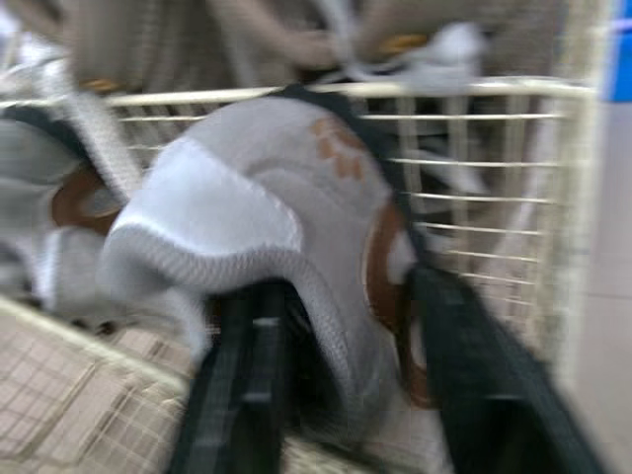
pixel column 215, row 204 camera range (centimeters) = 7.0
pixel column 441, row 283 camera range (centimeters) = 8.8
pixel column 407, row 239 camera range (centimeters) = 10.2
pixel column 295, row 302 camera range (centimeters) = 7.6
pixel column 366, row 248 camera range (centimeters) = 9.1
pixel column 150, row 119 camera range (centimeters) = 13.5
